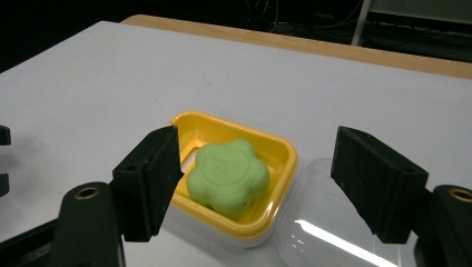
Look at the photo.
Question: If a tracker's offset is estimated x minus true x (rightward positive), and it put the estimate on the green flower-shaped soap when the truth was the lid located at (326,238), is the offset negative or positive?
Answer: Negative.

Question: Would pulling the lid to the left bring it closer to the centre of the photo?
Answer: Yes.

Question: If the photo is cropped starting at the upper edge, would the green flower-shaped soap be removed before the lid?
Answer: Yes.

